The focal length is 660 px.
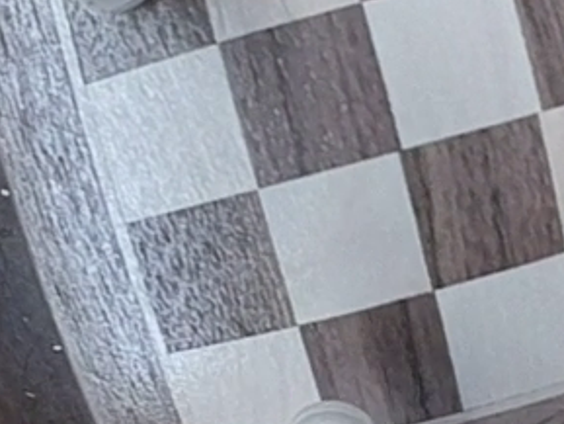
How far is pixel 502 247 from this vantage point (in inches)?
5.23

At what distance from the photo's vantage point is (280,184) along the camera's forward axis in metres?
0.13

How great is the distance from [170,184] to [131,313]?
1.21 inches

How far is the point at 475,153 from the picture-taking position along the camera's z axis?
0.424ft

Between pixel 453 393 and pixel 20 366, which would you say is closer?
pixel 453 393

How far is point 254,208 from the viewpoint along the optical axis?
136mm

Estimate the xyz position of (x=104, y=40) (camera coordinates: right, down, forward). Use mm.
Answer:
(-37, -35, 131)

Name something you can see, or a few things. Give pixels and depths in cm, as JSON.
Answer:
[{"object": "board", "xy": [465, 61], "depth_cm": 12.5}]

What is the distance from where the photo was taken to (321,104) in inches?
5.11

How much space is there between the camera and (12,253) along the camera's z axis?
0.17 metres

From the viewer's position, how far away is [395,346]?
0.458 ft

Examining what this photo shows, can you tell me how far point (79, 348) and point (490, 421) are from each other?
0.10 meters

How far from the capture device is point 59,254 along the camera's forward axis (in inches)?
5.59

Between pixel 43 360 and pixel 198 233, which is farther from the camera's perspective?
pixel 43 360

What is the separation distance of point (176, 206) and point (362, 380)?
0.180 feet

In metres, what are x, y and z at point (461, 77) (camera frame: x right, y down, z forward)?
(0.036, -0.026, 0.126)

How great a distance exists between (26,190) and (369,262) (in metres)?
0.08
